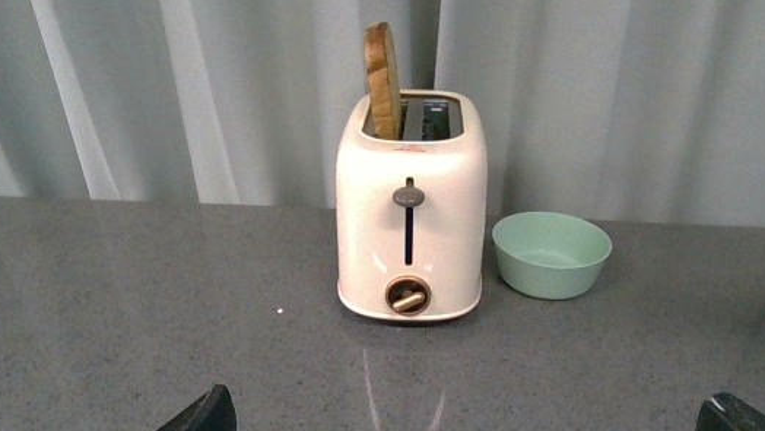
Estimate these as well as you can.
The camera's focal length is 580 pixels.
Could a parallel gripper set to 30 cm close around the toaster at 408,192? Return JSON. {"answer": true}
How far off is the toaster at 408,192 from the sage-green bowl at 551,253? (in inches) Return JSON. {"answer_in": 10.5}
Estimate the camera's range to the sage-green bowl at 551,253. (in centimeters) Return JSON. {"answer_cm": 65.0}
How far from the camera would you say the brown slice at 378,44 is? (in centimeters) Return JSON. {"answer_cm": 48.2}
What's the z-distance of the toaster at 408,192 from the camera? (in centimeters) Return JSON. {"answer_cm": 43.9}
